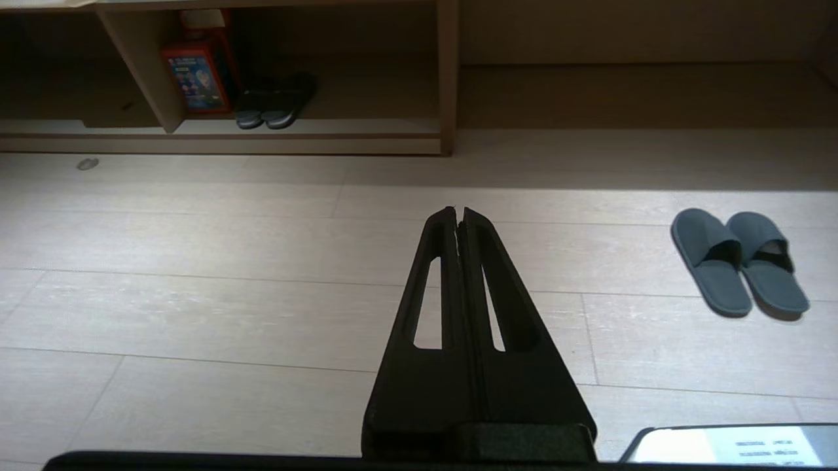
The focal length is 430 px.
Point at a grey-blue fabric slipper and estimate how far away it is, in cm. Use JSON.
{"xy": [708, 244], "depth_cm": 86.6}
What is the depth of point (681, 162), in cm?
111.1
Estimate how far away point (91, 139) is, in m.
1.252
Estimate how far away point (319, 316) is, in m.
0.867
